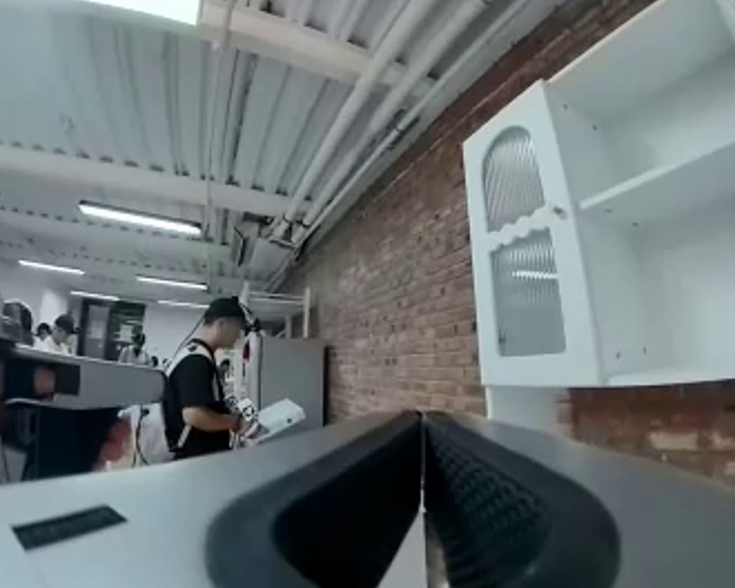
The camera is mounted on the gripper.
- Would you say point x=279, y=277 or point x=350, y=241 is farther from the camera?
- point x=279, y=277
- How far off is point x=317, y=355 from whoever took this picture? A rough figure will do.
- 262 centimeters
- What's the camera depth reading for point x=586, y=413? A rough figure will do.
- 76 centimeters
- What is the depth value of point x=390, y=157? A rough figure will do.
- 205 centimeters
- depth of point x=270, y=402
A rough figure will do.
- 241 centimeters
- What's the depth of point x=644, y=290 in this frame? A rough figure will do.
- 58 centimeters
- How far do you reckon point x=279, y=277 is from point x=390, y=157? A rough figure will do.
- 309 centimeters
